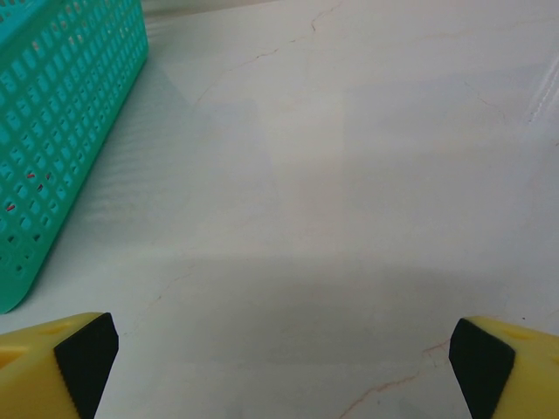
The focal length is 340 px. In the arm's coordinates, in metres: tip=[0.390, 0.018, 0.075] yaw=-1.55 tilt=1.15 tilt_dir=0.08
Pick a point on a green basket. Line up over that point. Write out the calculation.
Green basket: pixel (72, 54)
Where the gripper would land: (302, 383)
Gap right in the picture: about -0.127 m
Gap up in the picture: about 0.169 m
Picture right, in the arm's axes = (cos(yaw), sin(yaw)) = (cos(-1.55), sin(-1.55)) = (0.021, -1.000)
Picture up, in the arm's axes = (-sin(yaw), cos(yaw)) = (1.000, 0.021)
Move = gap right * picture right + gap up * picture up = -0.127 * (0.021, -1.000) + 0.169 * (1.000, 0.021) = (0.166, 0.131) m
New position = tip + move = (0.390, 0.018) + (0.166, 0.131) = (0.556, 0.149) m
Length of the move = sqrt(0.166^2 + 0.131^2) = 0.211 m
Lined up to begin with (within 0.02 m)? 0.211 >= 0.02, so no
